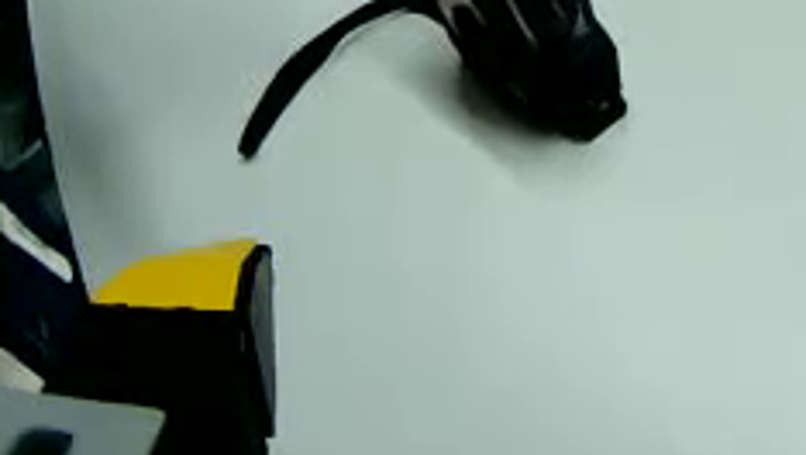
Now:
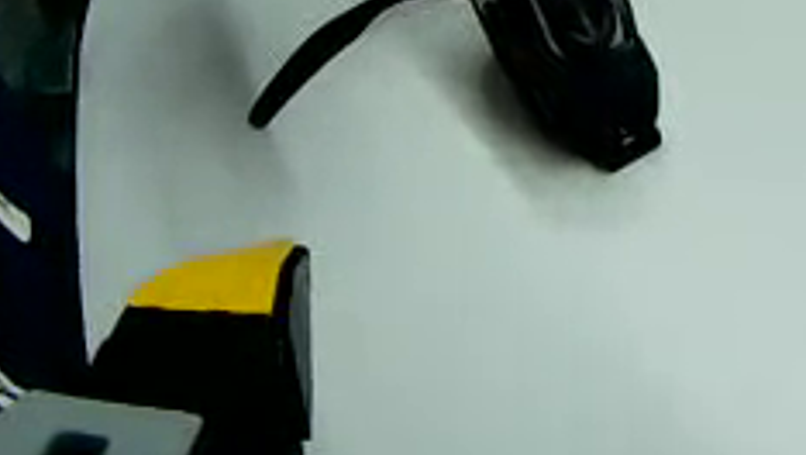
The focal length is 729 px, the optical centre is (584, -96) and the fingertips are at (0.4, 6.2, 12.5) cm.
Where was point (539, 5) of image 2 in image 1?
out of view
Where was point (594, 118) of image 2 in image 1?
[567, 96]
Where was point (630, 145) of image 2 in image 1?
[604, 111]
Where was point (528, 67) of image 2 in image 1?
[500, 63]
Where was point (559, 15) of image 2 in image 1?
[532, 5]
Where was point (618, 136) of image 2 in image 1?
[593, 104]
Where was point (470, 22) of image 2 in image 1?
[433, 35]
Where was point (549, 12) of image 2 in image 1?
[522, 3]
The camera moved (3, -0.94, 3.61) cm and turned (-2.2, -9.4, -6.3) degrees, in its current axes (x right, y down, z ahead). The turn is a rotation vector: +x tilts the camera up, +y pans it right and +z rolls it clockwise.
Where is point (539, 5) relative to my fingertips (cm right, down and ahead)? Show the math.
Match in image 1: out of view, so can't triangulate
Depth ≈ 24.2 cm
Right of the camera = (x - centre x) · depth / focal length = (539 - 584) · 24.2 / 729 = -1.5 cm
Down from the camera = (y - centre y) · depth / focal length = (5 - (-96)) · 24.2 / 729 = 3.4 cm
From the fingertips = (right, down, depth) - fingertips = (-1.5, 3.4, 24.2) - (0.4, 6.2, 12.5) = (-1.9, -2.8, 11.7) cm
Between the fingers? no
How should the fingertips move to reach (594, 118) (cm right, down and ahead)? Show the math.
Match in image 1: (567, 96)
Lens distortion: small
Without the rotation = (567, 96) rotated by (2.2, 9.4, 6.3) degrees = (667, 71)
Disparity in x = 667 - 594 = 73 px
Pixels from centre = 667 - 584 = 83 px
Depth = (focal length · move right - pixels from centre · move ahead) / disparity = (729 · 3 - 83 · 3.61) / 73 = (2187 - 299.63) / 73 = 1887.37 / 73 = 25.9 cm
Right of the camera ≈ 0.4 cm
Down from the camera ≈ 7.8 cm
From the fingertips = (right, down, depth) - fingertips = (0.4, 7.8, 25.9) - (0.4, 6.2, 12.5) = (0.0, 1.6, 13.4) cm
Between the fingers? no
